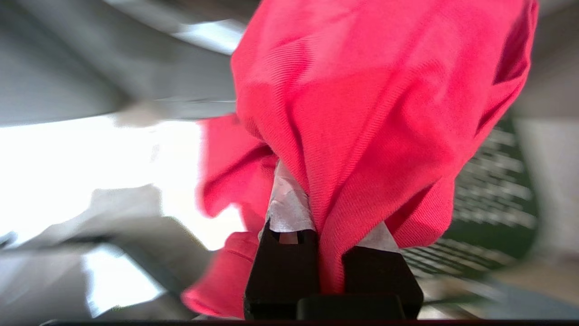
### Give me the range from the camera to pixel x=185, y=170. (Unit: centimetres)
Approximately 65.5 centimetres.

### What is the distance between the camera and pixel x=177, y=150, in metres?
0.664 metres from the camera.

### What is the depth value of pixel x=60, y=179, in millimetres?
The depth is 635 millimetres.

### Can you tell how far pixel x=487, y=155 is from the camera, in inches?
The depth is 16.1 inches.

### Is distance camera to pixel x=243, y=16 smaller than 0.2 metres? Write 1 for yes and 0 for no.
0

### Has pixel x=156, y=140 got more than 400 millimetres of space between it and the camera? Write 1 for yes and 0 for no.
1

